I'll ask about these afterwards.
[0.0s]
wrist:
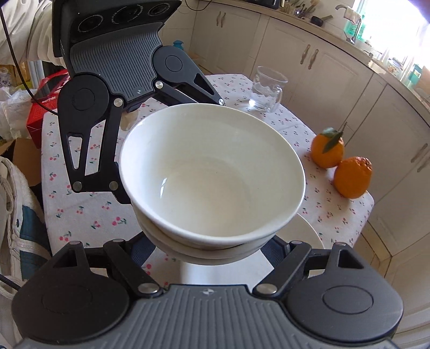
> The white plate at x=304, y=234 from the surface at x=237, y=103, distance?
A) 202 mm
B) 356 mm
B
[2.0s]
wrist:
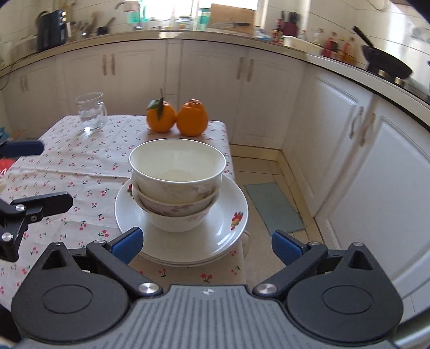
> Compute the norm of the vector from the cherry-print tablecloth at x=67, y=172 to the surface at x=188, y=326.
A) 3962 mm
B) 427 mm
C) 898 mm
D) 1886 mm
B
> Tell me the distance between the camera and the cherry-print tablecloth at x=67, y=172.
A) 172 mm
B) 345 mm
B
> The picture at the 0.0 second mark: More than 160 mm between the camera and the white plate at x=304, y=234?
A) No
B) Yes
B
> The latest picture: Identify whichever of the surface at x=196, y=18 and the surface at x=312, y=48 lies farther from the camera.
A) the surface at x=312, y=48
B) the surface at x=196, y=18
B
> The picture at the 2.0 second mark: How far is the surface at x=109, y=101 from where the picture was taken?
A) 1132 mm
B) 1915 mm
A
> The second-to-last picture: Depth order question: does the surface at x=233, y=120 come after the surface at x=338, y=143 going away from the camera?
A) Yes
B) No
B
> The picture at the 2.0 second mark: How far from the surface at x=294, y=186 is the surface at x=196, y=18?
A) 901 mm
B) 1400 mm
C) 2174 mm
B
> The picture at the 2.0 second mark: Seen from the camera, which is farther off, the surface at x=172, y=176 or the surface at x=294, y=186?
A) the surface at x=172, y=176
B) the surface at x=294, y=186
B
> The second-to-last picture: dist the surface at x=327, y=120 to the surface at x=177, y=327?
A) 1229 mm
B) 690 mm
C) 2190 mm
A
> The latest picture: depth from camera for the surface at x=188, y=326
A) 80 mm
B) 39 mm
B
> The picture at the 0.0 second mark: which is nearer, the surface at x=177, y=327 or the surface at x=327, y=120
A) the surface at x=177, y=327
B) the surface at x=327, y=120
A
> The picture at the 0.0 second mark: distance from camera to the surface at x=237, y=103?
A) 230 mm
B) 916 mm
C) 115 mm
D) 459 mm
D
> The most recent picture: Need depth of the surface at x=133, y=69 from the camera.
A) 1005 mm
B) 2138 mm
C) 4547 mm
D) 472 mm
A
